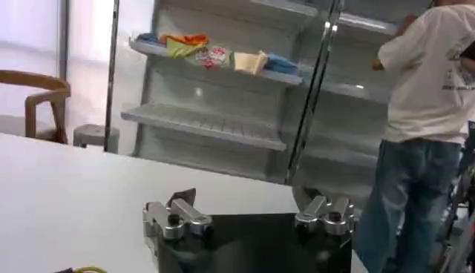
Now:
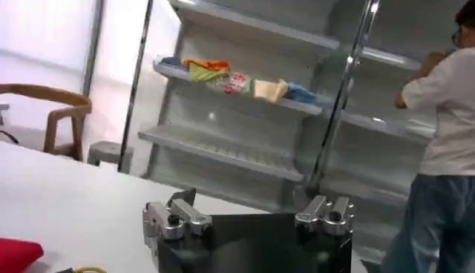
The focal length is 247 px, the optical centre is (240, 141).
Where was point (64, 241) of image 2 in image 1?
[55, 215]
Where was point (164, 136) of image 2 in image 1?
[148, 115]
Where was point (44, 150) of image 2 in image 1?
[27, 136]
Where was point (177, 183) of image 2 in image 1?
[166, 160]
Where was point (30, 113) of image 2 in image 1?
[6, 100]
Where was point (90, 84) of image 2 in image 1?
[66, 66]
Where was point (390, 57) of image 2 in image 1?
[367, 22]
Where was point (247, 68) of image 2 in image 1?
[226, 40]
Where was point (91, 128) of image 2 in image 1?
[73, 111]
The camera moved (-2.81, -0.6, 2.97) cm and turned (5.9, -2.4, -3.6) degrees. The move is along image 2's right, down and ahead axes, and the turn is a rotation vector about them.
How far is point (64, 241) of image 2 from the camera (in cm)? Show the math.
Same point in image 1: (55, 215)
Lens distortion: small
With the camera's turn undone = (55, 215) rotated by (-5.9, 2.4, 3.6) degrees = (60, 229)
Parallax in y = 229 - 241 = -12 px
Pixels from centre = 229 - 141 = 88 px
Depth = (focal length * move down - pixels from centre * move ahead) / parallax = (247 * (-0.6) - 88 * 2.97) / (-12) = (-148.2 - 261.36) / (-12) = -409.56 / (-12) = 34.1 cm
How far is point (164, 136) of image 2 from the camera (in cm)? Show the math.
Same point in image 1: (148, 115)
Lens distortion: small
With the camera's turn undone = (148, 115) rotated by (-5.9, 2.4, 3.6) degrees = (161, 135)
Parallax in x = 161 - 164 = -3 px, too small to triangulate
Depth by eye: about 134.5 cm
